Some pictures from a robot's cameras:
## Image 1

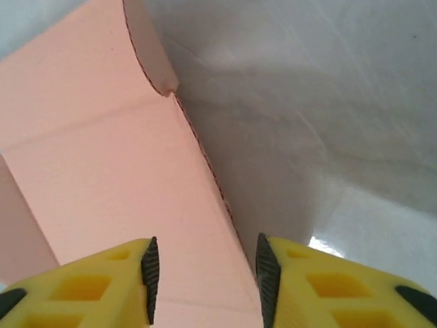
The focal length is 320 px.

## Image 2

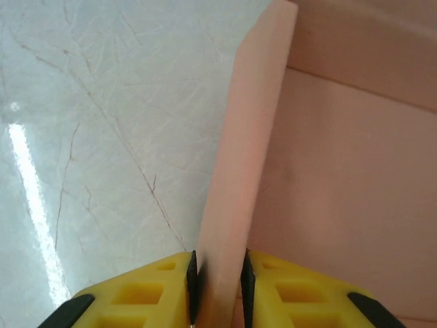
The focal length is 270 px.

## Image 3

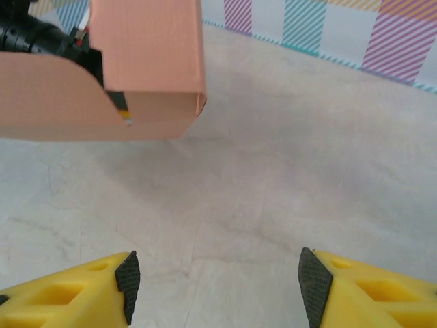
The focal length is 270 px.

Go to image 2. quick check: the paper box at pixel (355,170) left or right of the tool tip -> right
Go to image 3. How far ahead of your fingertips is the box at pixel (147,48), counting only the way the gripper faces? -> approx. 4.7cm
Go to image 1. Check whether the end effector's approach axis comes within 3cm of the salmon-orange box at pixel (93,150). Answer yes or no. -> no
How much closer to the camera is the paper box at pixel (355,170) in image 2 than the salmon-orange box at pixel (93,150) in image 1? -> 3.2cm
